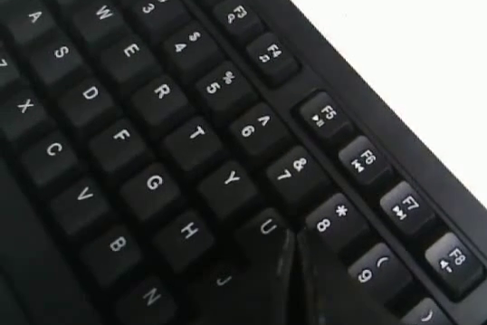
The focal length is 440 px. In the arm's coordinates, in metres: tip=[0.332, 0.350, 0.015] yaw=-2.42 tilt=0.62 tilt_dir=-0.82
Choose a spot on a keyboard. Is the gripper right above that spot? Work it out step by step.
Keyboard: pixel (184, 123)
Going straight down, the gripper lands at: (294, 286)
Offset right in the picture ≈ -0.035 m
Offset up in the picture ≈ 0.048 m
Picture right, in the arm's axes = (cos(yaw), sin(yaw)) = (cos(-2.42), sin(-2.42)) = (-0.751, -0.661)
Picture up, in the arm's axes = (-sin(yaw), cos(yaw)) = (0.661, -0.751)
Move = offset right × picture right + offset up × picture up = -0.035 × (-0.751, -0.661) + 0.048 × (0.661, -0.751) = (0.058, -0.013) m
New position = tip + move = (0.332, 0.350) + (0.058, -0.013) = (0.390, 0.337) m
Length of the move = √(0.058² + (-0.013)²) = 0.059 m
Lined up (within 0.02 m)? 0.059 ≥ 0.02, so no
